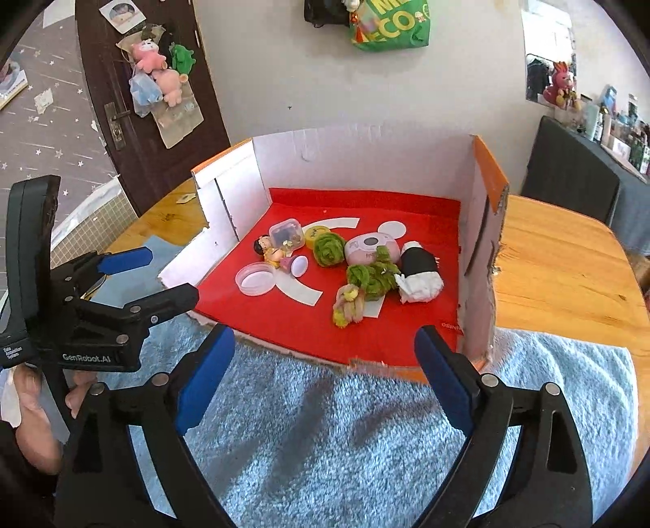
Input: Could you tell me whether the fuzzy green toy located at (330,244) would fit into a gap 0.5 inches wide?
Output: no
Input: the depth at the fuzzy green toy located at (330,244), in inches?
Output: 9.0 inches
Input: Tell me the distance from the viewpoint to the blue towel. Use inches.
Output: 5.1 inches
